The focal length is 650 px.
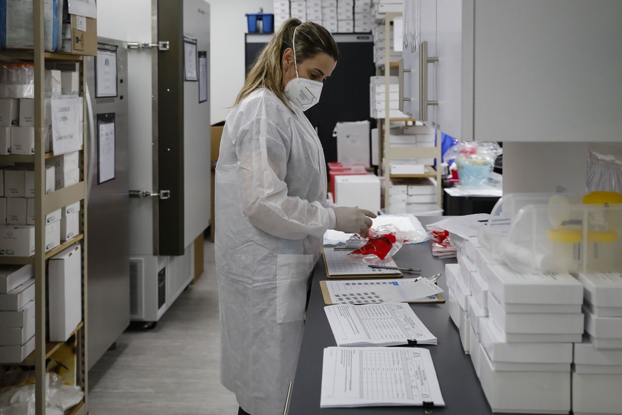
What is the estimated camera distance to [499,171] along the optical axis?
5.28 meters

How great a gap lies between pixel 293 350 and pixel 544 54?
1298mm

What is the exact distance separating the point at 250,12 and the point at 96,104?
15.0ft

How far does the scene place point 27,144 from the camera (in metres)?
2.18

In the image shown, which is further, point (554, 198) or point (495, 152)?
point (495, 152)

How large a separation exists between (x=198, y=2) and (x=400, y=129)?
6.15 feet

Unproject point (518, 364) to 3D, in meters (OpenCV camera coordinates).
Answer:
(0.35, 0.27, 1.09)

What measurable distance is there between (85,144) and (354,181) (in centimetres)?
274

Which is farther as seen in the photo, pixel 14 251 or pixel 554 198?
pixel 14 251

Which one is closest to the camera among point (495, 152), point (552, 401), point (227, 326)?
point (552, 401)

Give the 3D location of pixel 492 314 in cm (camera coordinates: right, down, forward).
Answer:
(33, 19, 117)

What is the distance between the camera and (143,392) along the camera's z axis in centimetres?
307

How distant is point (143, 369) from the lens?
3.34m

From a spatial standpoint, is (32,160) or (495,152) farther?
(495,152)

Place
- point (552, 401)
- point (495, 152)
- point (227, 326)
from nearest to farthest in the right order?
point (552, 401), point (227, 326), point (495, 152)

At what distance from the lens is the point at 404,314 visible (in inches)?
65.4

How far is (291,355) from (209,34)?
9.85 feet

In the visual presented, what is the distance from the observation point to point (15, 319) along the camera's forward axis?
219cm

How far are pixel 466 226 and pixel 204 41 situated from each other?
2.95 meters

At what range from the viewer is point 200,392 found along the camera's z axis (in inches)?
122

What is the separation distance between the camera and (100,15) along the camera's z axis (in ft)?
11.8

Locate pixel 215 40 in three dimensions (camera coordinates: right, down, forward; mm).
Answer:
(-1076, -1890, 7312)

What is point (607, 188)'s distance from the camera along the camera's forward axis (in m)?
1.54
